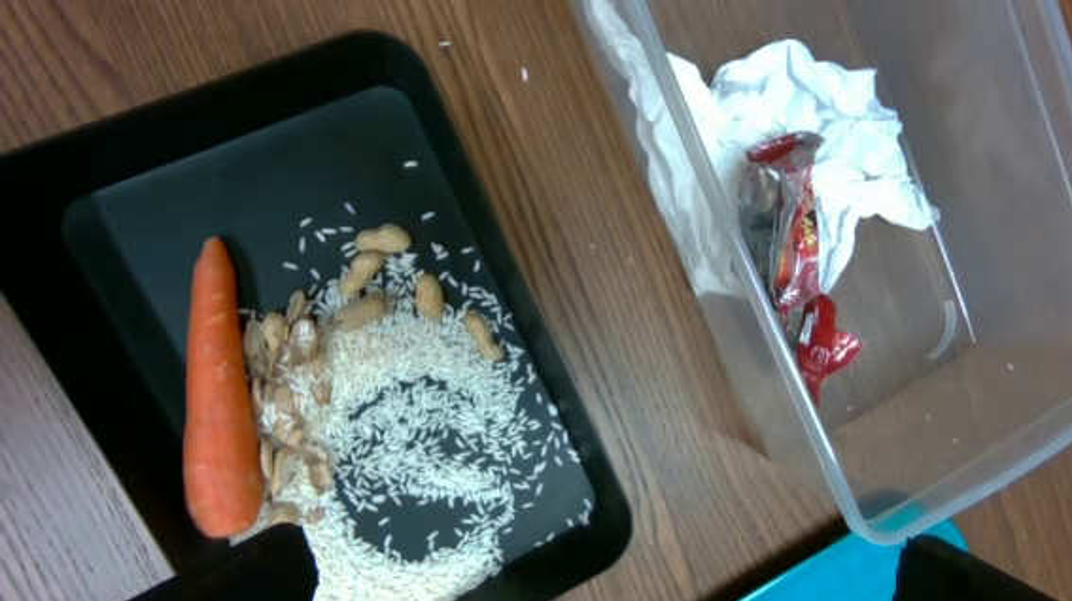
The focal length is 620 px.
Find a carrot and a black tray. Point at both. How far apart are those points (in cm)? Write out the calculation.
Carrot: at (224, 484), depth ≈ 26.9 cm
Black tray: at (106, 337), depth ≈ 27.6 cm
Difference in the image plane ≈ 8.8 cm
Depth difference = 27.6 - 26.9 = 0.7 cm
Total distance = sqrt(difference in the image plane^2 + depth difference^2) = sqrt(8.8^2 + 0.7^2) = 8.8 cm
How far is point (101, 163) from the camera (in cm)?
26.3
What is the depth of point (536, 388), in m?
0.326
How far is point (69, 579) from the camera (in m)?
0.282
